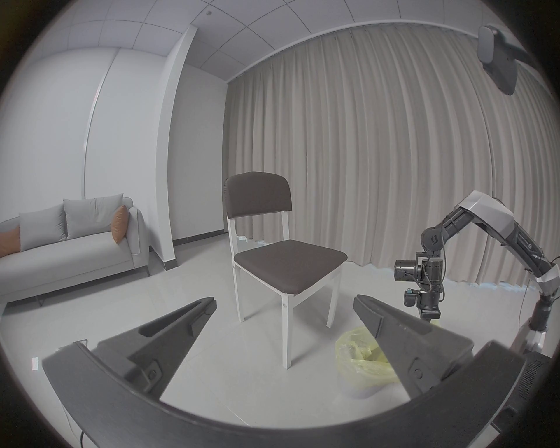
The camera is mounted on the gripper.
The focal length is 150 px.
the spot at pixel x=321, y=291 distance from viewpoint = 1.06 metres
the spot at pixel x=272, y=154 distance from viewpoint = 1.84 metres
the spot at pixel x=255, y=205 distance from viewpoint = 0.70 metres
the spot at pixel x=394, y=247 distance from viewpoint = 1.23 metres
the spot at pixel x=381, y=112 distance from viewpoint = 1.07 metres
